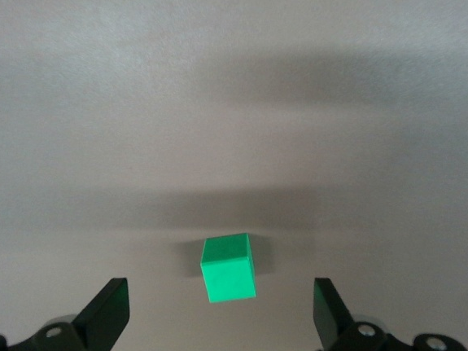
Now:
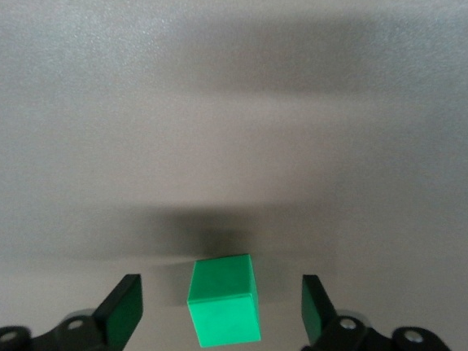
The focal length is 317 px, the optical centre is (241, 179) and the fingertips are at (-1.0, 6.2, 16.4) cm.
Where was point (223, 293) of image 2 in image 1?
[229, 256]
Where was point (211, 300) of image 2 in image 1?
[218, 262]
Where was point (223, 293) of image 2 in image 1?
[229, 256]
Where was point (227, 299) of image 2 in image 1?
[230, 261]
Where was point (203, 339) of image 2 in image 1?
[211, 295]
